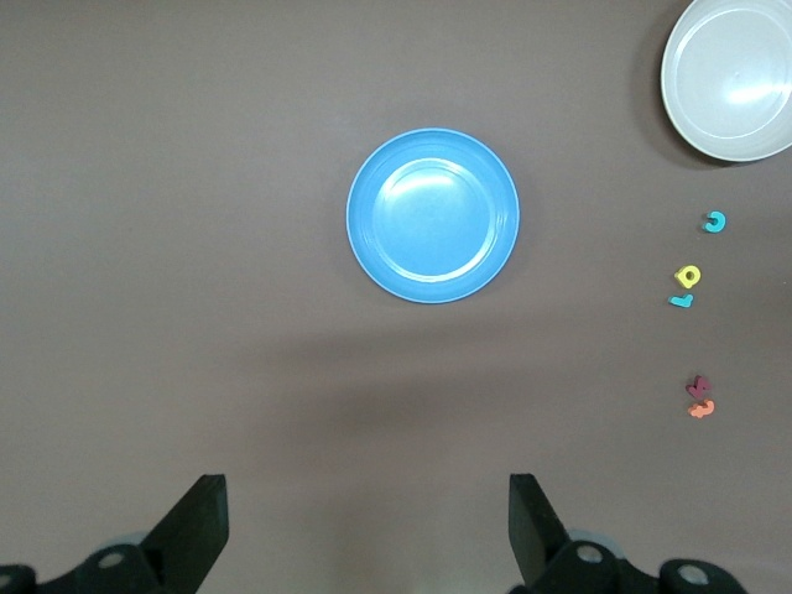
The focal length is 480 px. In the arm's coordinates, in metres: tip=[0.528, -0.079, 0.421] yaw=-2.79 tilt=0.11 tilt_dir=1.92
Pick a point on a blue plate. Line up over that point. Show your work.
Blue plate: pixel (433, 207)
Spot straight below the gripper: (391, 287)
Error right in the picture ≈ 0.052 m
Error up in the picture ≈ 0.093 m
Picture right, in the arm's axes = (cos(yaw), sin(yaw)) = (cos(-2.79), sin(-2.79)) = (-0.939, -0.344)
Picture up, in the arm's axes = (-sin(yaw), cos(yaw)) = (0.344, -0.939)
Move = error right × picture right + error up × picture up = 0.052 × (-0.939, -0.344) + 0.093 × (0.344, -0.939) = (-0.017, -0.105) m
New position = tip + move = (0.528, -0.079) + (-0.017, -0.105) = (0.511, -0.184) m
Length of the move = √((-0.017)² + (-0.105)²) = 0.106 m
Already lined up (within 0.02 m)? 0.106 ≥ 0.02, so no
